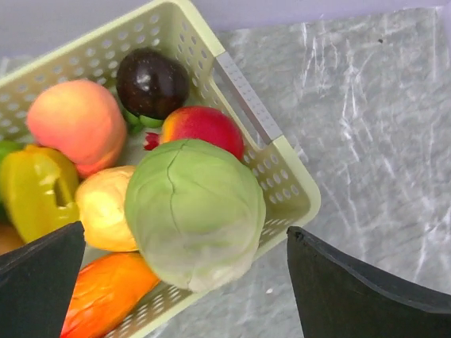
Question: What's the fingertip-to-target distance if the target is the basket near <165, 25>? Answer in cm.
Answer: Roughly 20.6 cm.

